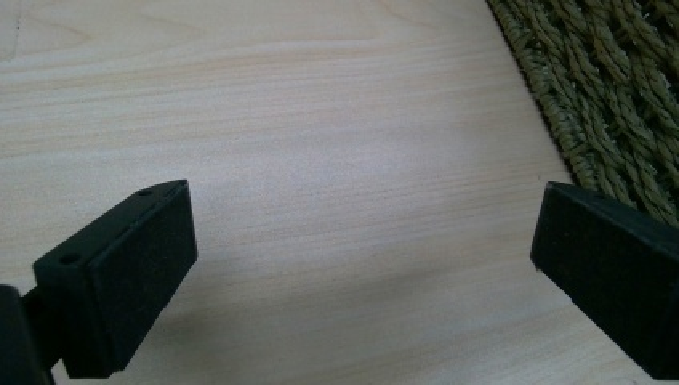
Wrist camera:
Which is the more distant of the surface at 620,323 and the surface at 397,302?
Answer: Farther: the surface at 397,302
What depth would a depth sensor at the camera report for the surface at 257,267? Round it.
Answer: Approximately 4 in.
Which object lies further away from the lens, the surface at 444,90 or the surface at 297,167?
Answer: Probably the surface at 444,90.
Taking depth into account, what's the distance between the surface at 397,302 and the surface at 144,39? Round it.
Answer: 5 in or so.
